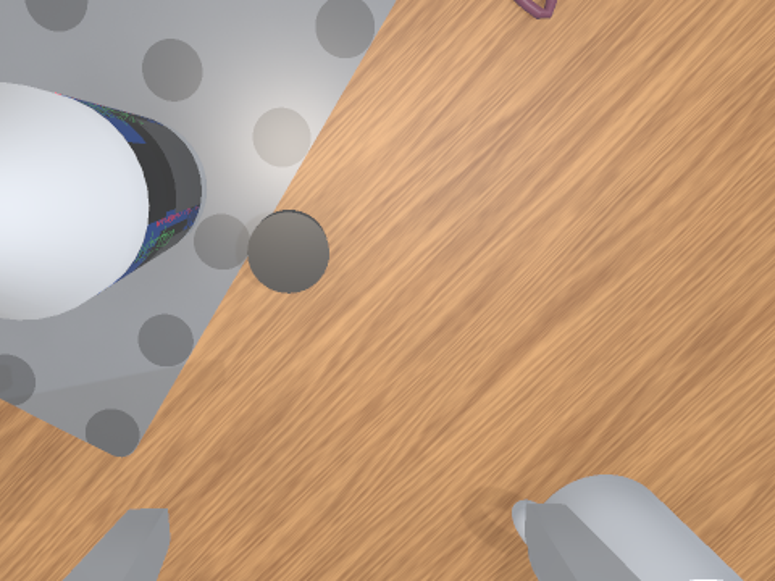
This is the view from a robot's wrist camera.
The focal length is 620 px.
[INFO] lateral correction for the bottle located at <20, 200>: left
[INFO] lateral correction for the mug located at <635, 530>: right
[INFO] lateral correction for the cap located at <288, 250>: left
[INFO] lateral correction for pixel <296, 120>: left
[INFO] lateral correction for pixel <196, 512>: left
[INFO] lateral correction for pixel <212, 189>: left
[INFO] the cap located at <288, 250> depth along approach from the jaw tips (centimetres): 17.3
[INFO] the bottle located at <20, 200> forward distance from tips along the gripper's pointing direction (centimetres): 3.1
